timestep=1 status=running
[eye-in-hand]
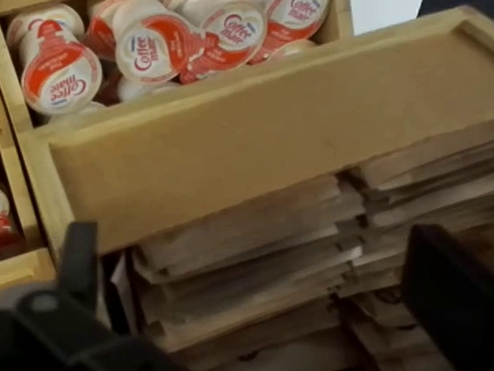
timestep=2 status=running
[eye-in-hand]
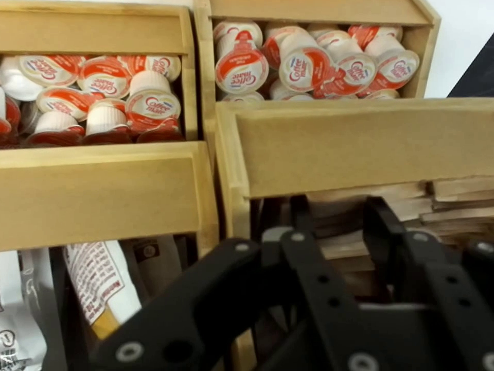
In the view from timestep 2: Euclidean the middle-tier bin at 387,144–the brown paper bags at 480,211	2.5 inches
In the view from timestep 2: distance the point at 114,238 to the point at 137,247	2.3 inches
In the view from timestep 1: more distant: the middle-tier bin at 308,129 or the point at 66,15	the point at 66,15
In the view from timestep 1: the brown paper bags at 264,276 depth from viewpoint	7.7 inches
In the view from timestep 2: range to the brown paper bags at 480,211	7.4 inches
